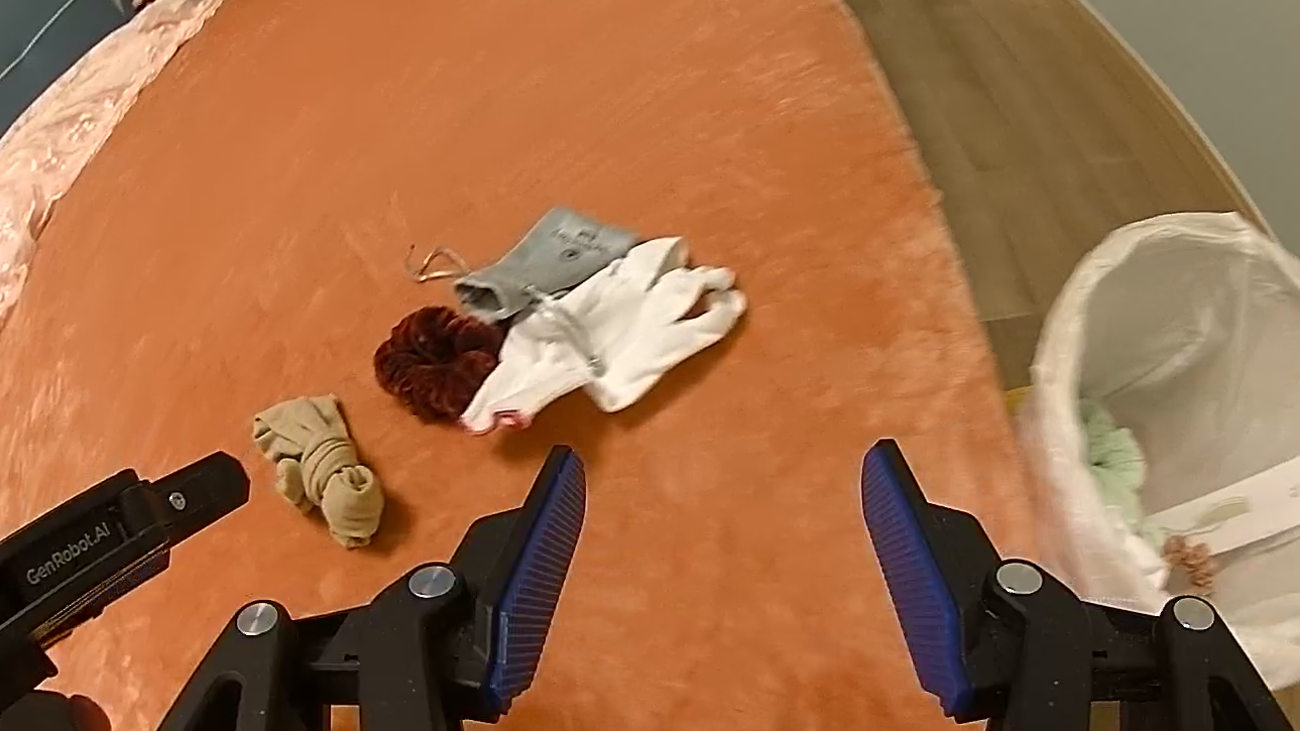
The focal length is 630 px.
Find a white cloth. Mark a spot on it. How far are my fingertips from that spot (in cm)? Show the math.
Where the fingertips would meet: at (728, 477), depth ≈ 12.9 cm
White cloth: at (620, 316), depth ≈ 31.0 cm
Forward = object depth - fingertip depth = 31.0 - 12.9 = 18.1 cm
Right of the fingertips ≈ -5.2 cm
Down from the fingertips ≈ -3.1 cm
Distance = √(forward² + right² + down²) = √(18.1² + (-5.2)² + (-3.1)²) = 19.1 cm
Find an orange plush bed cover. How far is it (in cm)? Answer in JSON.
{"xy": [620, 29], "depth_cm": 52.0}
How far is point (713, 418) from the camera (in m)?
0.290
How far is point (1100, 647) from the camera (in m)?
0.066
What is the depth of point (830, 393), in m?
0.291
